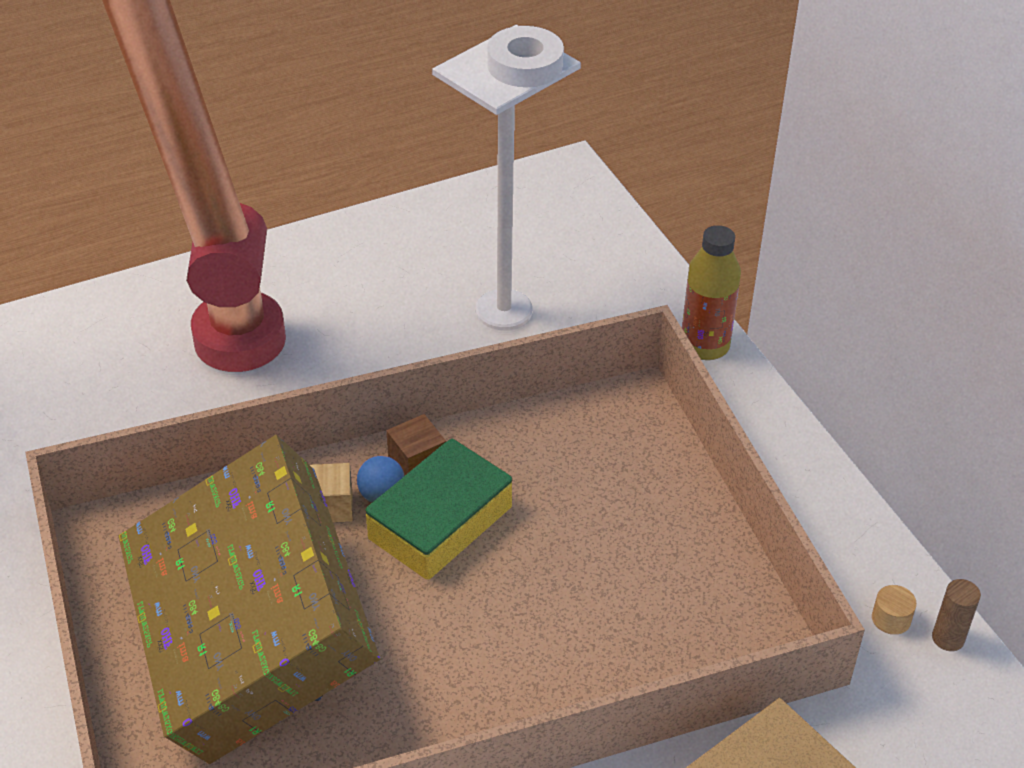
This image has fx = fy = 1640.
Before I pick it up, is the sponge at (439, 508) wider than 0.038 m?
Yes
Does the roll of tape stretch wider than 0.1 m?
No
With the gripper opened to 0.05 m, will the cylinder at (894, 609) fit between the fingers?
Yes
